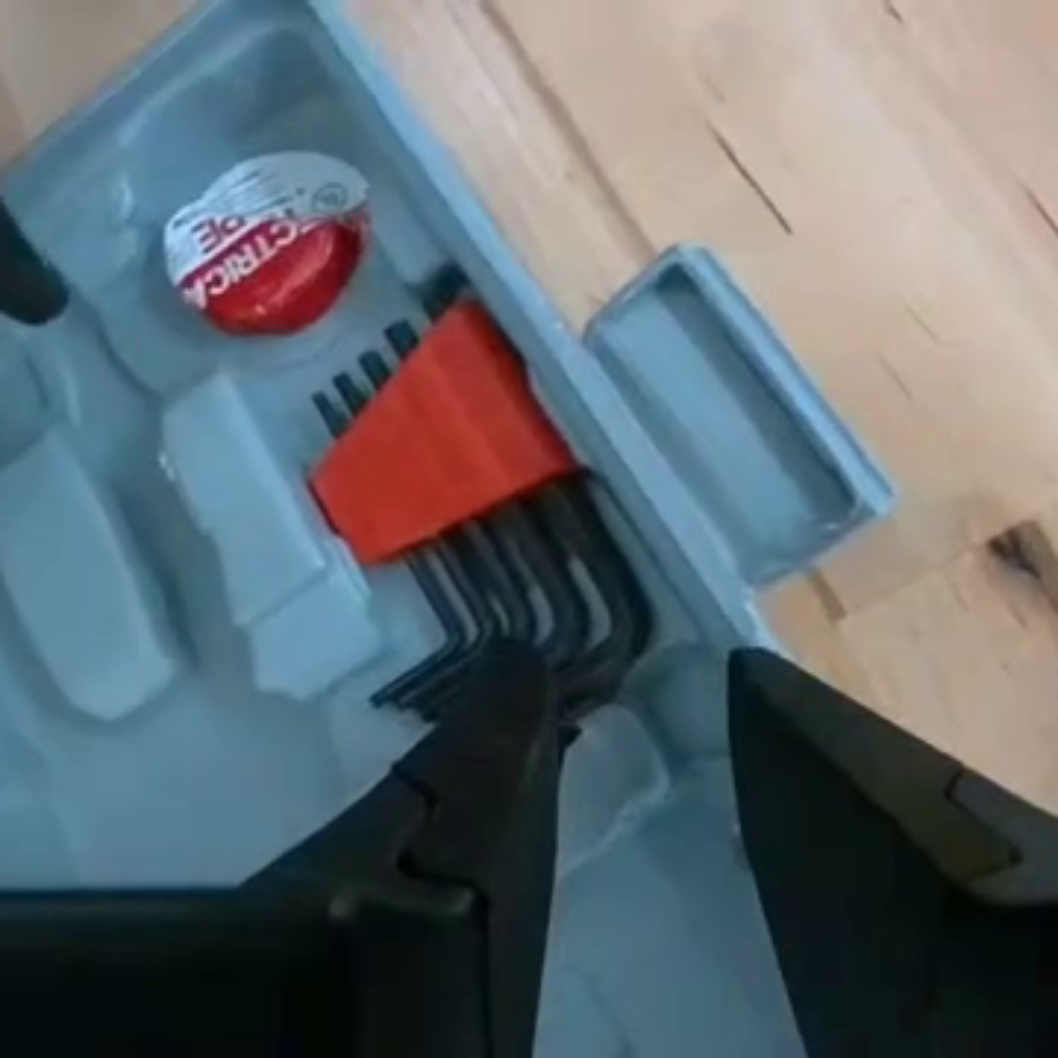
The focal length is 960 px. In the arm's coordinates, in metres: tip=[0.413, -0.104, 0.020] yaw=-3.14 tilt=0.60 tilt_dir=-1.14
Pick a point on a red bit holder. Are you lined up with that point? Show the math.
Red bit holder: pixel (451, 445)
Spot straight below the gripper: (683, 695)
Gap right in the picture ≈ -0.031 m
Gap up in the picture ≈ 0.034 m
Picture right, in the arm's axes = (cos(yaw), sin(yaw)) = (cos(-3.14), sin(-3.14)) = (-1.000, -0.002)
Picture up, in the arm's axes = (-sin(yaw), cos(yaw)) = (0.002, -1.000)
Move = gap right × picture right + gap up × picture up = -0.031 × (-1.000, -0.002) + 0.034 × (0.002, -1.000) = (0.031, -0.034) m
New position = tip + move = (0.413, -0.104) + (0.031, -0.034) = (0.444, -0.138) m
Distance to move = √(0.031² + (-0.034)²) = 0.046 m
Lined up (within 0.02 m)? 0.046 ≥ 0.02, so no
